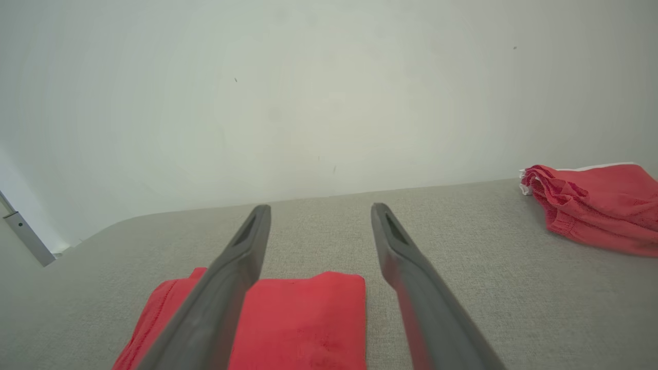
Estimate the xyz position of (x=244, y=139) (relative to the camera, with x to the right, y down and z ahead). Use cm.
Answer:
(-21.2, -16.6, 64.5)

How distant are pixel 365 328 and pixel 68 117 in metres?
0.994

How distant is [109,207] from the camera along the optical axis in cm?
83.3

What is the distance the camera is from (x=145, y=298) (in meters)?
0.306

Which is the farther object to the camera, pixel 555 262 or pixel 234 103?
pixel 234 103

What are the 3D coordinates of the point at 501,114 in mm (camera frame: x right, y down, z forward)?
(365, -189, 519)

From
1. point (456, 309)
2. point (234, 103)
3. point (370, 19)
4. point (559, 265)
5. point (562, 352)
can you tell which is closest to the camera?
point (456, 309)

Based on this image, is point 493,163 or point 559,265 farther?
point 493,163

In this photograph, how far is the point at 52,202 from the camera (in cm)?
87.7

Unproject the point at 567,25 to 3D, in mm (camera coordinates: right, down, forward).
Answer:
(445, -331, 437)

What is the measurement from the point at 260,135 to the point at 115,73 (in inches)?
16.10

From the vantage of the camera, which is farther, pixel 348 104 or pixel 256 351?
pixel 348 104

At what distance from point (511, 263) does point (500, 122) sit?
40.3cm

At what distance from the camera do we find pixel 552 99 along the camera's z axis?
1.611 ft

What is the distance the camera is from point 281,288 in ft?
0.858

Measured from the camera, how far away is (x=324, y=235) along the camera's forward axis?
35.7 centimetres

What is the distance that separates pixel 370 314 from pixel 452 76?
50.3cm

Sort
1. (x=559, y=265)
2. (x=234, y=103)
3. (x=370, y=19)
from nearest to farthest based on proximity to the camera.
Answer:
(x=559, y=265) → (x=370, y=19) → (x=234, y=103)

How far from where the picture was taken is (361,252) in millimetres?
309

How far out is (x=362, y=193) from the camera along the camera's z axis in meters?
0.478

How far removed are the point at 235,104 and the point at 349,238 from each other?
468mm

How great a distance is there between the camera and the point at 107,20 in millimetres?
574

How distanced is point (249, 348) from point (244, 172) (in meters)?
0.548
